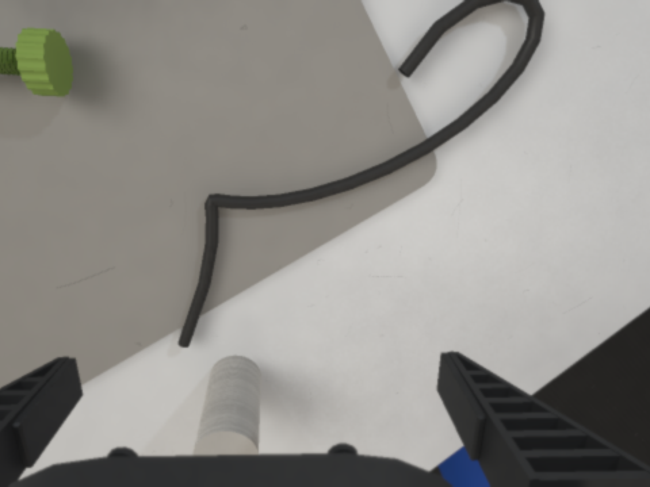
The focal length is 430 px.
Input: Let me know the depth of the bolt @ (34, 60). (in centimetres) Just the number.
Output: 14.8
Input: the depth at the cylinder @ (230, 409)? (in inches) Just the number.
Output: 7.5
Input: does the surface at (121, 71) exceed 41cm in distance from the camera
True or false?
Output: False
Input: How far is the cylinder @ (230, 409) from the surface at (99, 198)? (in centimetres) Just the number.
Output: 11.3
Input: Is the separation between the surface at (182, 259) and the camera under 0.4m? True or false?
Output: True
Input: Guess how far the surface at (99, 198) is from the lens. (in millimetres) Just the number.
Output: 190
